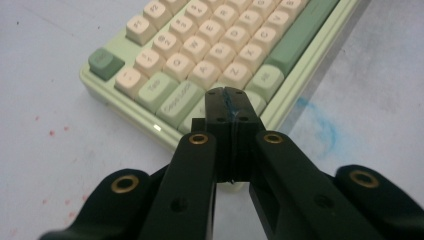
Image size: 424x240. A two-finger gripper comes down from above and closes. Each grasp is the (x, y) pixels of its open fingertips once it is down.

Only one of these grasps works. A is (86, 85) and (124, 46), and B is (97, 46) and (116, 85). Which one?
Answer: A

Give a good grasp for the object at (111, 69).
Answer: [[81, 81], [130, 48]]

